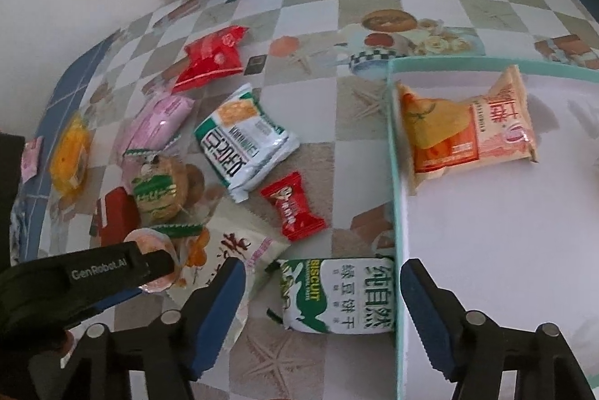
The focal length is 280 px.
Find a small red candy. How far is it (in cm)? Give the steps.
Location: (286, 193)
Endpoints: (279, 180), (308, 236)
Apparent span = √((308 - 279)² + (236 - 180)²) = 63 px
True span ≈ 4.1 cm
Distance = focal length × true span / apparent span = 280 × 4.1 / 63 = 18.2 cm
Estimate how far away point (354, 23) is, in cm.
23.4
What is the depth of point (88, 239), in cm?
22.5
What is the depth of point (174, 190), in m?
0.185
